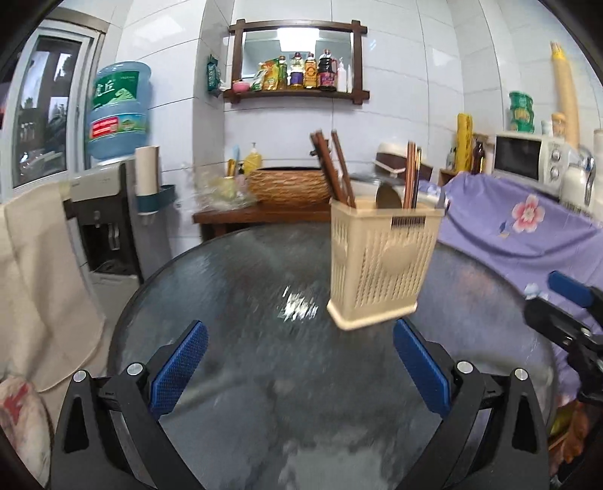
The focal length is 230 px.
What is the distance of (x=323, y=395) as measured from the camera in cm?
20.1

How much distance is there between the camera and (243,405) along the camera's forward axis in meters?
0.188

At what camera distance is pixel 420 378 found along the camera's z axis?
7.8cm

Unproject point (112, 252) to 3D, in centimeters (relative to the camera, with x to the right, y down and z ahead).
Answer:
(-73.7, -0.4, 68.3)

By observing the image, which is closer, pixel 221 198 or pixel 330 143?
pixel 221 198

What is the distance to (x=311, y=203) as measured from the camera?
35.33 inches

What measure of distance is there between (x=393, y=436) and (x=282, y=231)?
57.1 centimetres

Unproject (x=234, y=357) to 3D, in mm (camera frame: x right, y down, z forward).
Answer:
(-78, 123, 246)

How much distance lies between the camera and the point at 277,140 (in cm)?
114.6

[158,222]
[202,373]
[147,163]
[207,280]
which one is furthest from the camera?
[158,222]

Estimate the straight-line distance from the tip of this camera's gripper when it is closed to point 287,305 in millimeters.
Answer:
219

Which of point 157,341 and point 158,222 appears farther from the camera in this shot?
point 158,222

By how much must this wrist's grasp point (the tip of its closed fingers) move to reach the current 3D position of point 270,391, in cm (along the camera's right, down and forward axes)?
(-3.1, 10.7, 7.5)

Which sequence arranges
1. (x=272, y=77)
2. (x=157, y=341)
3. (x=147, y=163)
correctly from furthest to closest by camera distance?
1. (x=272, y=77)
2. (x=147, y=163)
3. (x=157, y=341)

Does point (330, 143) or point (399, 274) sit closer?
point (399, 274)

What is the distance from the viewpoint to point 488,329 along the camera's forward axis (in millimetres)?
261

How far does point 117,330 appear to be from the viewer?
0.253m

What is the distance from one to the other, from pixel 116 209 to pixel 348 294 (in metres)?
0.780

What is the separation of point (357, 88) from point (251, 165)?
0.716m

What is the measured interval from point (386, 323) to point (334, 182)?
20.4cm

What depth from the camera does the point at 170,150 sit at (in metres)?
0.777

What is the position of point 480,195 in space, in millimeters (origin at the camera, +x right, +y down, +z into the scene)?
(835, -271, 813)

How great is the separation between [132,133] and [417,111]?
1451mm

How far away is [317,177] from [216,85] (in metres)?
0.636

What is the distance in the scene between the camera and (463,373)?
0.198 ft

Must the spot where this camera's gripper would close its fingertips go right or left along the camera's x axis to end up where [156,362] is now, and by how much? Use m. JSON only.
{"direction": "left", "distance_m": 0.057}

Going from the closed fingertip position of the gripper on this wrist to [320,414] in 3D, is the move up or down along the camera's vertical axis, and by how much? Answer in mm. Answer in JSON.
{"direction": "down", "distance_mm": 118}
